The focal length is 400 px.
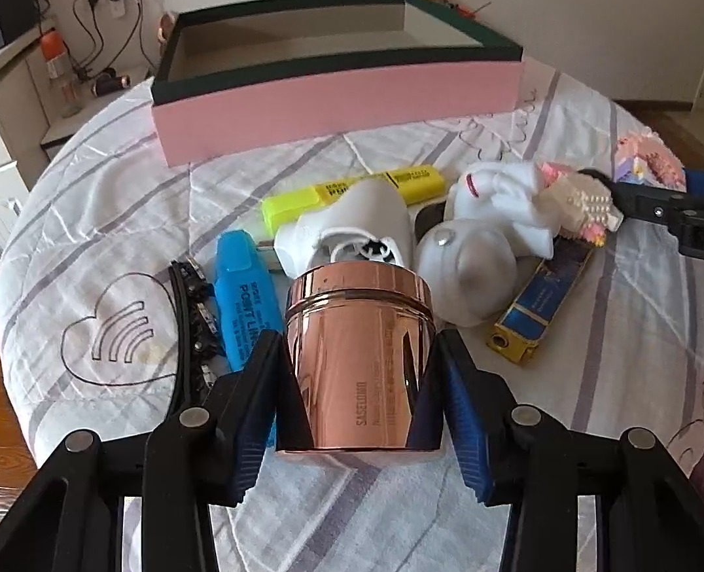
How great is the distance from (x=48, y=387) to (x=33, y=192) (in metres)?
0.178

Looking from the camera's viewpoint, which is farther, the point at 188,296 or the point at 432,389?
the point at 188,296

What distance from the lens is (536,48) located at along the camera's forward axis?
1.438 metres

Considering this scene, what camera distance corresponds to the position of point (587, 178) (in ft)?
0.571

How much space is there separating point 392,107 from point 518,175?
14.9cm

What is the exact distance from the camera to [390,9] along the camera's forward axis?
0.396 m

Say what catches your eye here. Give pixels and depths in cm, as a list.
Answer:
- blue marker (243, 303): 15.8 cm
- copper canister (362, 362): 9.6 cm

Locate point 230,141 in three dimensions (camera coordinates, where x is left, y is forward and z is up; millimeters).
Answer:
(80, 242, 92)

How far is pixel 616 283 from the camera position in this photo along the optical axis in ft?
0.578

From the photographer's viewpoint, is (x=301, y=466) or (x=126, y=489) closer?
(x=126, y=489)

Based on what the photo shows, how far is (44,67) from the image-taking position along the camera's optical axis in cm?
74.4

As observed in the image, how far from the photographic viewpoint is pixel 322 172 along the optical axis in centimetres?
23.1

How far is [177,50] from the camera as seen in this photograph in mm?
299

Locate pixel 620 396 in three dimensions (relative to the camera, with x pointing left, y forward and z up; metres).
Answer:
(-0.110, 0.137, -0.050)

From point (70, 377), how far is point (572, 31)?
2.098m

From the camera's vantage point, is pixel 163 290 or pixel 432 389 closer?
pixel 432 389

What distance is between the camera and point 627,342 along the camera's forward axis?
0.501 ft

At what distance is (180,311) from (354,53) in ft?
0.612
